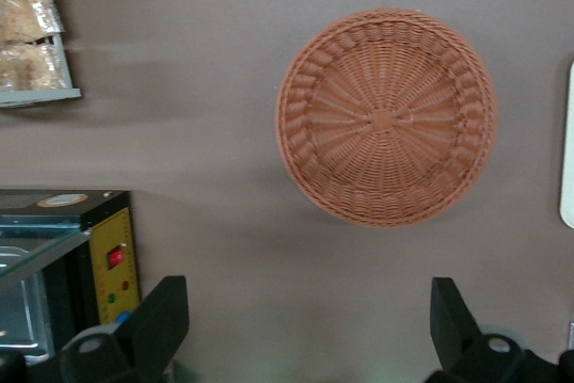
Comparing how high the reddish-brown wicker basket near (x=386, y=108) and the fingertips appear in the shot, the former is higher.
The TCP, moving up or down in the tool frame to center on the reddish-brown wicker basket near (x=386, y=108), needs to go 4.1 cm up.
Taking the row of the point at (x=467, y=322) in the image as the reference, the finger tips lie above it.
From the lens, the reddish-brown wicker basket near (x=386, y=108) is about 58.7 cm away.
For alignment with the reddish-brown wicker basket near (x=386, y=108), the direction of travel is right.
